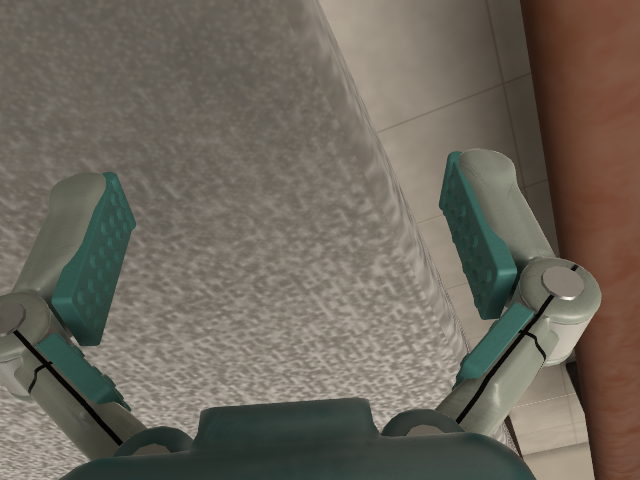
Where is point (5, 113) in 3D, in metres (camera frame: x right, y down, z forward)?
(-0.121, -0.048, 0.204)

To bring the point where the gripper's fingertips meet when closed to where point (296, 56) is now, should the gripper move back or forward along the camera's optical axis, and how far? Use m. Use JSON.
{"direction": "forward", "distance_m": 0.076}

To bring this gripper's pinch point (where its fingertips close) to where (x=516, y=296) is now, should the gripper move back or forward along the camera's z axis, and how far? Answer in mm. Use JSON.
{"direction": "back", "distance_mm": 27}

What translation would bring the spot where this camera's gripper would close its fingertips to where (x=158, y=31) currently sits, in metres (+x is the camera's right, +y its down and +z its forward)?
(-0.048, -0.060, 0.065)

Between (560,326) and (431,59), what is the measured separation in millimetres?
980

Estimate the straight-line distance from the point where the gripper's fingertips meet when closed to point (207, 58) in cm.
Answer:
9.7

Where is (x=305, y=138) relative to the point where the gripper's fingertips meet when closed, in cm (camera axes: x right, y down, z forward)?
(0.2, -3.0, 10.2)

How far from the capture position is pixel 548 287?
0.087 metres

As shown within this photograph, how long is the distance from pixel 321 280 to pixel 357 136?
92 mm

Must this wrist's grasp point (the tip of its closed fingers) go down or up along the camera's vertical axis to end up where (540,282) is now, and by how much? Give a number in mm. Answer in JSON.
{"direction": "down", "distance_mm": 19}

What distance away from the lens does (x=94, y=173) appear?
111mm

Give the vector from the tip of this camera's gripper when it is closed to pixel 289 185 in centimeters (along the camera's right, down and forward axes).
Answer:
(-0.6, -1.2, 12.1)

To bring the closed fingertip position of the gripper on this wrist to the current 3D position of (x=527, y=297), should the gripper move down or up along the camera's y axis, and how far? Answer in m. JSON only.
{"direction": "down", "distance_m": 0.022}

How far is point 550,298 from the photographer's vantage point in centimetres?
8.6

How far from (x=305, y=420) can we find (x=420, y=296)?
9.96 inches

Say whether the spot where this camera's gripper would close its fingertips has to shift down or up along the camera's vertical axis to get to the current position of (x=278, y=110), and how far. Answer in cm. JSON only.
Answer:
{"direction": "up", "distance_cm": 3.9}

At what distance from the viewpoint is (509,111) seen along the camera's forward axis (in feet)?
3.551

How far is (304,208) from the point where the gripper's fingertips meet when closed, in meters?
0.132

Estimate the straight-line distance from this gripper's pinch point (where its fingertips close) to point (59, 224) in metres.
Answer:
0.047

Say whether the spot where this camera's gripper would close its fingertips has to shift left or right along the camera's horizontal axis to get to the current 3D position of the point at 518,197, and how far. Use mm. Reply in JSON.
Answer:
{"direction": "right", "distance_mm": 46}
